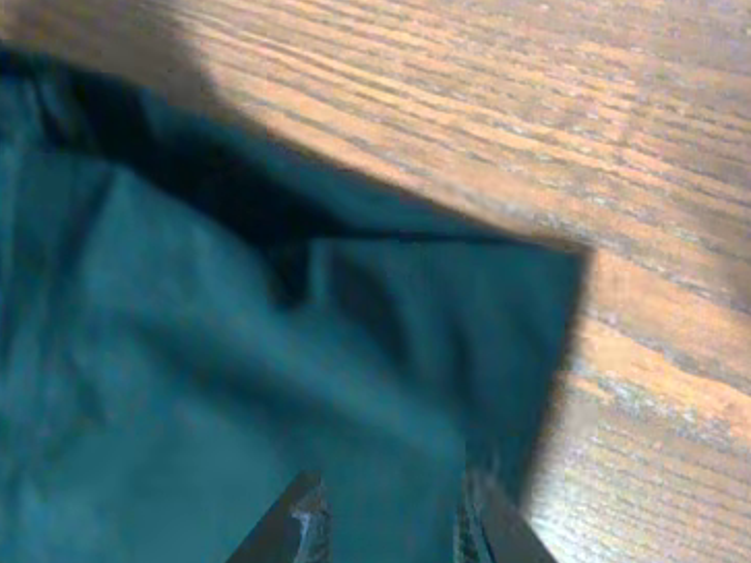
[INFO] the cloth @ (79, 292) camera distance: 298 millimetres.
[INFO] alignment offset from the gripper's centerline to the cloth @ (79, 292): Left: 141 millimetres, down: 59 millimetres.
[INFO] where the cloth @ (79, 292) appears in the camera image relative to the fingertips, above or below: Above.
